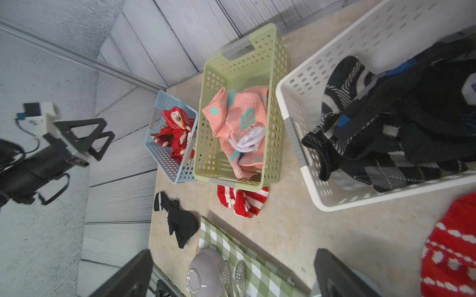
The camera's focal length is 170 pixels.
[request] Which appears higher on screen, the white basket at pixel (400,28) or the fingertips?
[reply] The white basket at pixel (400,28) is higher in the 2D image.
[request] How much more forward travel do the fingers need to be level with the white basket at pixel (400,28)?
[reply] Around 22.6 centimeters forward.
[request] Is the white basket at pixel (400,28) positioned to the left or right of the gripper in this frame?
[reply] Right, judging by the image.
